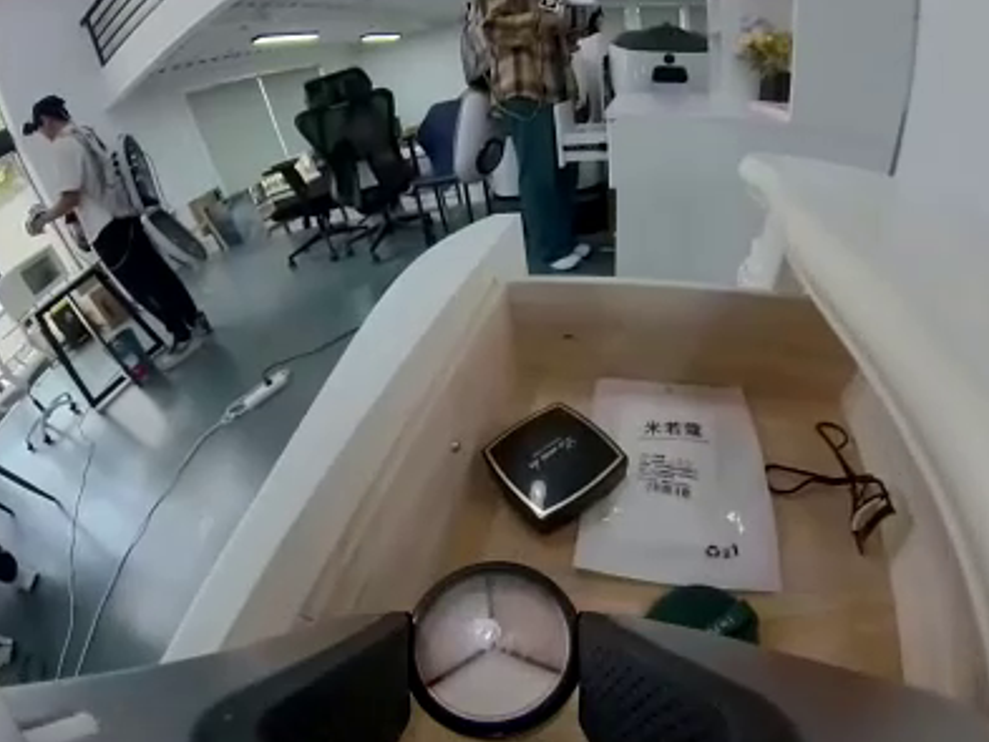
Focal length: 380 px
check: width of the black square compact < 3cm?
No

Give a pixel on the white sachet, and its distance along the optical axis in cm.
x=685, y=486, 21.0cm

